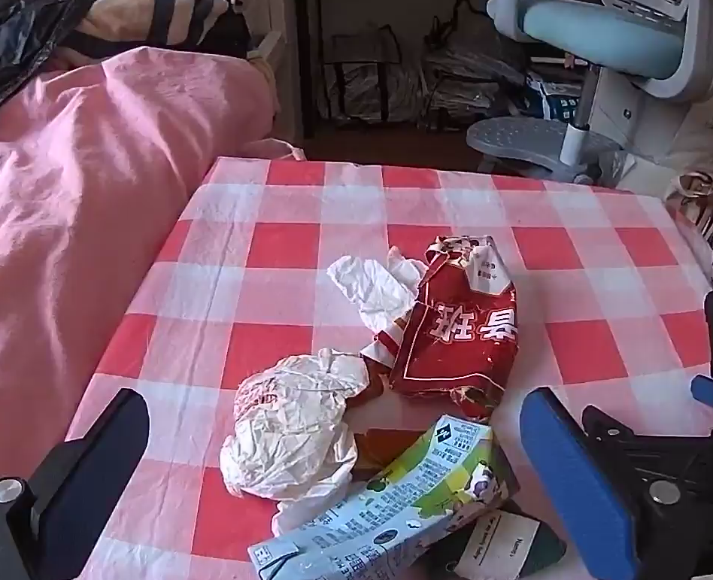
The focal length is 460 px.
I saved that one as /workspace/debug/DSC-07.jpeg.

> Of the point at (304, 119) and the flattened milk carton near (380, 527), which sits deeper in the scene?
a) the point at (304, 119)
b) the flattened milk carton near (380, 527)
a)
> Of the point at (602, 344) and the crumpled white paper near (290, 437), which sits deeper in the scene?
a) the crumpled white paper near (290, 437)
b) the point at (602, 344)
b)
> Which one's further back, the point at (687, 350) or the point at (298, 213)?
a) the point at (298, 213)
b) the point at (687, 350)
a)
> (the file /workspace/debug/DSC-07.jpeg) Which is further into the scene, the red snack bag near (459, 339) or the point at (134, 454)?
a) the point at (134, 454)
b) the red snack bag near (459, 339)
b)
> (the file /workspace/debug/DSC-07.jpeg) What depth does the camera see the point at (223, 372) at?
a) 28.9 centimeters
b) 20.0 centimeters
a)
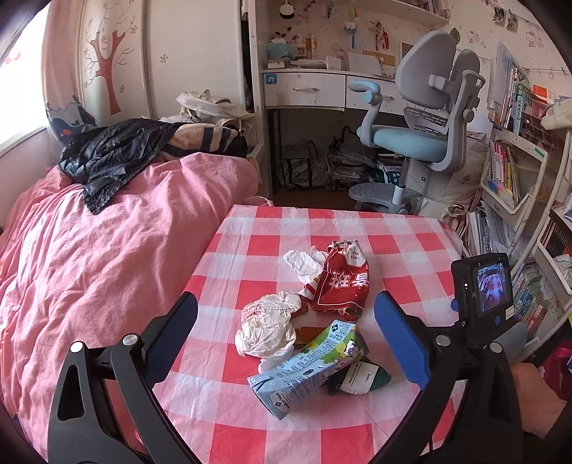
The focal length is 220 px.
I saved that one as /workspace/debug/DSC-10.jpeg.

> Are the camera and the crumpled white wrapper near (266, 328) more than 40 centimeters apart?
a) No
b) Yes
a)
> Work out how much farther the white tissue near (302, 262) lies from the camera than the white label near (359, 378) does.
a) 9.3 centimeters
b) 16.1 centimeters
b)
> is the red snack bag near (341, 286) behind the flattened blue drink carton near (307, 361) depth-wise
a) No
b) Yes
b)
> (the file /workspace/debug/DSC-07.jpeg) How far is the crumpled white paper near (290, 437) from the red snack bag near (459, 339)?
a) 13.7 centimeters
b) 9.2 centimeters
a)
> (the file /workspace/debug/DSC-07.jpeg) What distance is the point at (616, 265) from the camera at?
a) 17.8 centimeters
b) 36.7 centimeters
b)
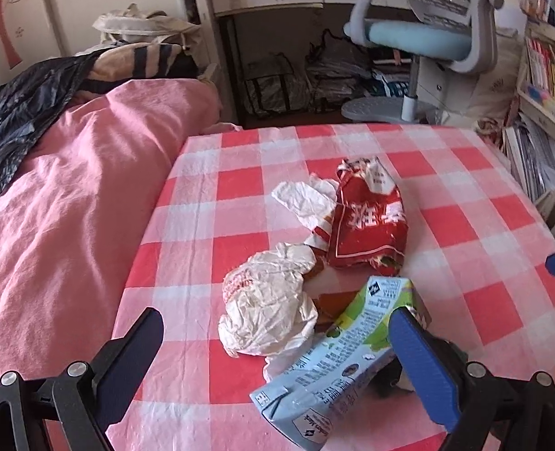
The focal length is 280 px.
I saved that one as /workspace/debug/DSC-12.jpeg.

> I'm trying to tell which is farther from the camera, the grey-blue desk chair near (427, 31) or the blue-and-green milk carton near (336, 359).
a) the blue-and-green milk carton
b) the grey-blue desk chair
b)
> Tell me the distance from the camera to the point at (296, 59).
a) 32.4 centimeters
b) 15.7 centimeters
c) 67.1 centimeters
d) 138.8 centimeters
d)
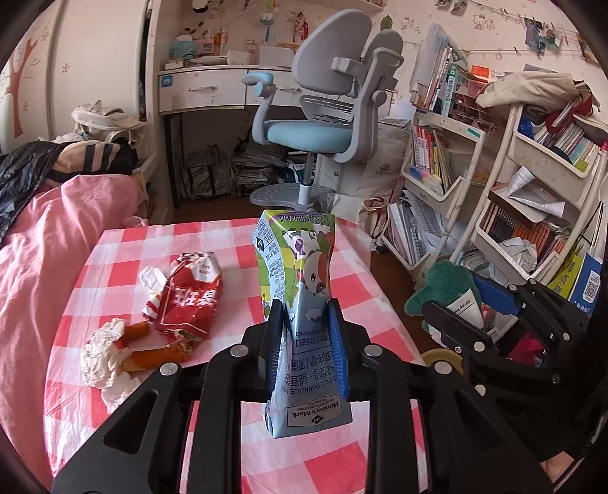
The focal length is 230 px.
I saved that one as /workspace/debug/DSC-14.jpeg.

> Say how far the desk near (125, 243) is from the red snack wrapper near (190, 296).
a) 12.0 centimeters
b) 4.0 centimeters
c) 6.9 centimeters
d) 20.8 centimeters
d)
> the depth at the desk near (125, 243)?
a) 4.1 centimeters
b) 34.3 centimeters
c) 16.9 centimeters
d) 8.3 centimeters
b)
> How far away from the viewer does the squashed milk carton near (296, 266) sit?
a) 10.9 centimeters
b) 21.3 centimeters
a)
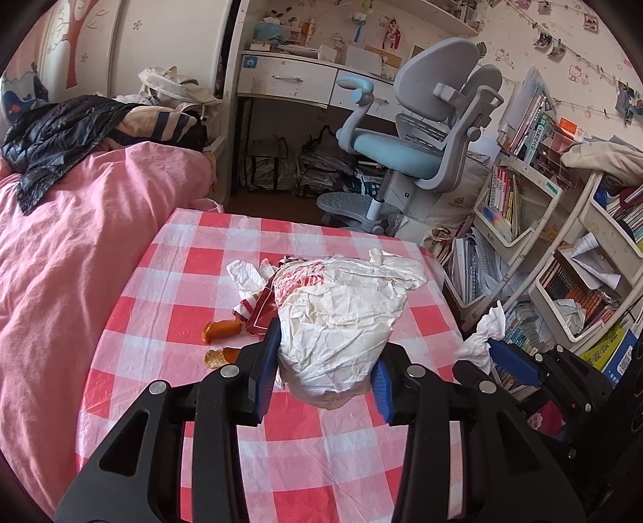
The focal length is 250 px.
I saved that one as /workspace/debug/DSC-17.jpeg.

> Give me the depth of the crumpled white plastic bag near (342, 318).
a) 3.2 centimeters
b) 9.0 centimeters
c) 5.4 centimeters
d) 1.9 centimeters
b)
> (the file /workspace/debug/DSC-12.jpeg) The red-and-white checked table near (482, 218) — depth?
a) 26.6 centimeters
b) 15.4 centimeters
a)
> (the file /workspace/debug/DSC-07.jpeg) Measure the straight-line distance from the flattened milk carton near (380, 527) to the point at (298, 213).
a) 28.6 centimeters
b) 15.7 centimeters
a)
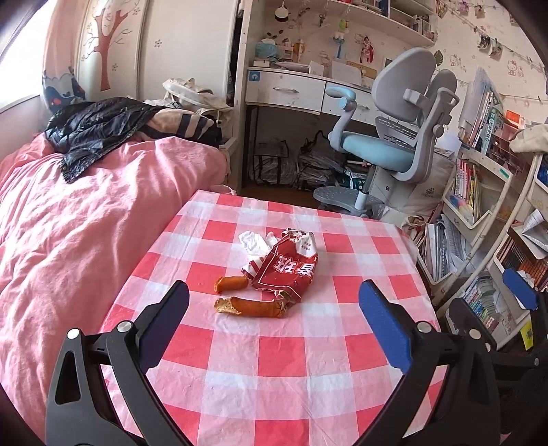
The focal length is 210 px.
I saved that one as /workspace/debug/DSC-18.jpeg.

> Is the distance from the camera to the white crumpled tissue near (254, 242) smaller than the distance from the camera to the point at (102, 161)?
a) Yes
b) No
a)
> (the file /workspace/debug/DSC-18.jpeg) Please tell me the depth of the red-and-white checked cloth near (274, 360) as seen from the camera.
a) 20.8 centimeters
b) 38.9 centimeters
a)
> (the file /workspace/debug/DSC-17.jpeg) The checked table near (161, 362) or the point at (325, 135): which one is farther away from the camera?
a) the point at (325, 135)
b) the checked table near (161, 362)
a)
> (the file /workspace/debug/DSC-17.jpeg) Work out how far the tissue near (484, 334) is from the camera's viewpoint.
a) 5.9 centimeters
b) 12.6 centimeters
b)
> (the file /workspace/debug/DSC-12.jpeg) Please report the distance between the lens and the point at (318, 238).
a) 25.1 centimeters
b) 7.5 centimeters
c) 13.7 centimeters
a)
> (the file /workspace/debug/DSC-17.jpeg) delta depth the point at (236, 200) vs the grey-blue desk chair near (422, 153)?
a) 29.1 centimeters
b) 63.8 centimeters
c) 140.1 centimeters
b)
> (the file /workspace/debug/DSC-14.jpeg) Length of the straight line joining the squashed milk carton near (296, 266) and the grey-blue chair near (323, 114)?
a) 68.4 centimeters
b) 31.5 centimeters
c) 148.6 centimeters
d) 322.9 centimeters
a)
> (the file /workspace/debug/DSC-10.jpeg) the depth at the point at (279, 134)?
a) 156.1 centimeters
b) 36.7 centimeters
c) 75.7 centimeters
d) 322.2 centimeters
a)
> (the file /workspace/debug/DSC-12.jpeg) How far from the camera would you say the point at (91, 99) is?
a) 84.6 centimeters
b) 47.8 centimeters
b)
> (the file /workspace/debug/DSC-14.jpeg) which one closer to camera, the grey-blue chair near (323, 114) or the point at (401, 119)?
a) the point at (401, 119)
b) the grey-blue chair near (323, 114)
b)
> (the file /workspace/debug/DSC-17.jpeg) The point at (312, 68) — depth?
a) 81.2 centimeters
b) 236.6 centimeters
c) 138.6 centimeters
a)
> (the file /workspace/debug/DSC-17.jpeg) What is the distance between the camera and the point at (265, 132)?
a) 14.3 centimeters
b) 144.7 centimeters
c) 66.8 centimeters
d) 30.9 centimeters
b)
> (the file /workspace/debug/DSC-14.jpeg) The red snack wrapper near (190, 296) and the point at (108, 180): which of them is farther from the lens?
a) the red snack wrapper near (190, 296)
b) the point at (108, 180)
b)
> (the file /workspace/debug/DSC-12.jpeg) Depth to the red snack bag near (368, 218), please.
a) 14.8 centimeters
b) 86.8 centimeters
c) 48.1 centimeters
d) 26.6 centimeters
d)
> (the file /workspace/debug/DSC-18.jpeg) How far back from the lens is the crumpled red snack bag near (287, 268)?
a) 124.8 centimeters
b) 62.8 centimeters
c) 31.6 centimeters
c)
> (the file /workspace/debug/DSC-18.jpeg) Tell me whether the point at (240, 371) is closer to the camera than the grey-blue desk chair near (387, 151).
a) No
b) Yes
b)
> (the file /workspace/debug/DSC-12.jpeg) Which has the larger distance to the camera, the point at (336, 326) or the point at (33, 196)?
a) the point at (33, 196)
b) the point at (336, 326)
a)
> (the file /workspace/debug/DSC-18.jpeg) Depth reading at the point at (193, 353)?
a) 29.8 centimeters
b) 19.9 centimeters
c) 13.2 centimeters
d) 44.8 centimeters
b)
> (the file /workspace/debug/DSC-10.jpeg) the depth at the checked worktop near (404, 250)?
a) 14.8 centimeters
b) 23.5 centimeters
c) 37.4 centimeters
c)
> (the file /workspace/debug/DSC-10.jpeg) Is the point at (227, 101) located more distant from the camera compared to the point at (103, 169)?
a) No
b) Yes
b)
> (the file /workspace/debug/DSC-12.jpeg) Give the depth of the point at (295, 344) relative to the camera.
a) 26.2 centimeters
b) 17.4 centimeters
b)
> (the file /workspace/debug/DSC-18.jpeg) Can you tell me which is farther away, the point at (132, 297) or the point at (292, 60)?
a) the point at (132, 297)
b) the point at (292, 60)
b)
